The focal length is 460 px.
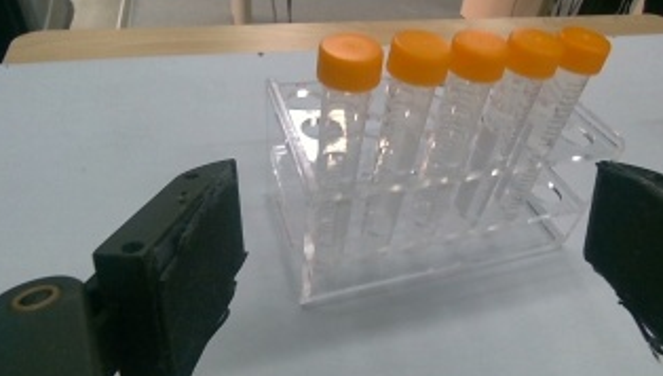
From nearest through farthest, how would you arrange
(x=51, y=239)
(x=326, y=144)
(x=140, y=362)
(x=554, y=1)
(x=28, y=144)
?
1. (x=140, y=362)
2. (x=326, y=144)
3. (x=51, y=239)
4. (x=28, y=144)
5. (x=554, y=1)

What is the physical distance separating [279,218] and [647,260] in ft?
0.637

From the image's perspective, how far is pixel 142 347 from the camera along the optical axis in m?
0.069

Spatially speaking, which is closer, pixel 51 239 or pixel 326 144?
pixel 326 144

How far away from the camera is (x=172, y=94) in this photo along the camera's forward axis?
334mm

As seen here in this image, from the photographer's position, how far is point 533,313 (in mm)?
219

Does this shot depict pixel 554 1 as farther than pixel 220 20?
No

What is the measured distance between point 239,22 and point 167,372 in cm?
171.4

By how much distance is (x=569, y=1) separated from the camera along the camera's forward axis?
1.687m

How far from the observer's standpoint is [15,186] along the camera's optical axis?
25.7cm

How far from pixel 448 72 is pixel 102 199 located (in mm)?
196

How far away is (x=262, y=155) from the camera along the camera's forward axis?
29.3 cm

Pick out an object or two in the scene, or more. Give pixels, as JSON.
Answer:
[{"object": "clear plastic rack", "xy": [427, 233]}]

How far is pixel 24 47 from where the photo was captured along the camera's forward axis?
404mm

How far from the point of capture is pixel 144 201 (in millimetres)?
256

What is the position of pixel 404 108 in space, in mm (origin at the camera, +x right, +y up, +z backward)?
(26, 28, -160)

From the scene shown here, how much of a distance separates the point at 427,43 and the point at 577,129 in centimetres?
11.1

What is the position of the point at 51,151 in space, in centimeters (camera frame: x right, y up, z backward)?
(-16.3, 2.2, -28.0)
